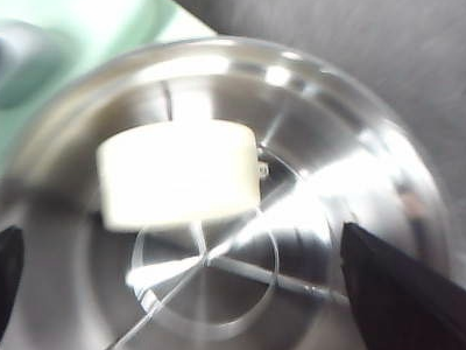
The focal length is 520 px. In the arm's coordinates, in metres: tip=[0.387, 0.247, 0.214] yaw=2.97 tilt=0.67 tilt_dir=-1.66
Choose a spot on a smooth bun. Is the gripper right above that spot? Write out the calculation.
Smooth bun: pixel (175, 172)
Spot straight below the gripper: (195, 258)
Error right in the image ≈ -0.007 m
Error up in the image ≈ 0.027 m
Image right, in the arm's axes = (cos(yaw), sin(yaw)) = (cos(2.97), sin(2.97)) = (-0.985, 0.171)
Image up, in the arm's axes = (-sin(yaw), cos(yaw)) = (-0.171, -0.985)
Move = error right * image right + error up * image up = -0.007 * (-0.985, 0.171) + 0.027 * (-0.171, -0.985) = (0.002, -0.028) m
Target = tip + move = (0.387, 0.247) + (0.002, -0.028) = (0.389, 0.219) m
Distance to move = sqrt(0.002^2 + (-0.028)^2) = 0.028 m
Lined up (within 0.02 m)? 0.028 >= 0.02, so no
